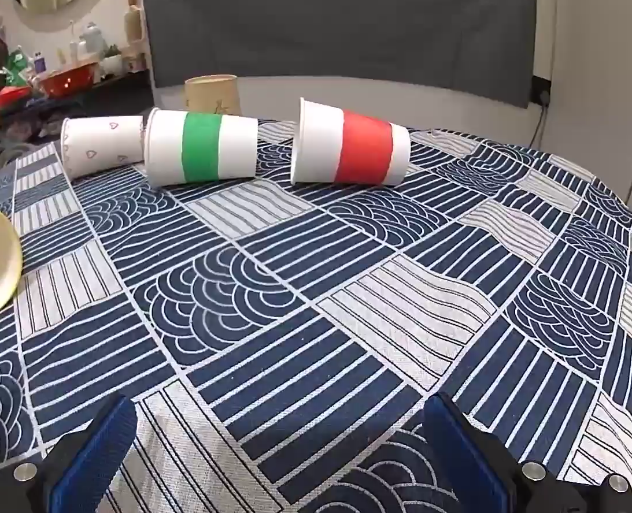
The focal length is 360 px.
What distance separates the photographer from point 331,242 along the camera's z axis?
0.750ft

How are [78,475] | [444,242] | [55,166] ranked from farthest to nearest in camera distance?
[55,166] > [444,242] > [78,475]

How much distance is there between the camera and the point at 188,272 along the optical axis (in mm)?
198

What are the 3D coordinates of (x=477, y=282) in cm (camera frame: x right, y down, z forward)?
(9.9, 1.3, 20.0)

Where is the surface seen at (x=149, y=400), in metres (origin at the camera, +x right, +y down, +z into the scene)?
(-0.069, 0.060, 0.128)

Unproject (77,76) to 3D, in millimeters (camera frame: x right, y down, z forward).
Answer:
(-608, -508, 700)

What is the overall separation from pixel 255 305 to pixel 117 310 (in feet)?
0.253

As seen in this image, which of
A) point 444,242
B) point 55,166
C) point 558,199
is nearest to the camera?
point 444,242

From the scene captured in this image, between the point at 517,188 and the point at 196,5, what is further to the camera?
the point at 196,5

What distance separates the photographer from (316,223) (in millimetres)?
248

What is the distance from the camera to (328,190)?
294 millimetres

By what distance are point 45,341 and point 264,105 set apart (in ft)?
3.284

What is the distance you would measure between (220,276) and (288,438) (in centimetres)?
10.6

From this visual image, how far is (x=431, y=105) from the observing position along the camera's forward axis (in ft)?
3.091

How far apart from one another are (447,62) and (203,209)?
3.026ft

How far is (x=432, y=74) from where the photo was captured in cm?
88.7

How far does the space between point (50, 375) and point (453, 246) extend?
254 mm

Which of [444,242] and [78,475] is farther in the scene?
[444,242]

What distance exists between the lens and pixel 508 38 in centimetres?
77.4

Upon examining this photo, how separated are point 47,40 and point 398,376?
4.850 ft

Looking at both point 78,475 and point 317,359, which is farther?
point 317,359

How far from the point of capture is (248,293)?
0.186 meters

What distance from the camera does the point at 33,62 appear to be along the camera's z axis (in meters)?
0.842
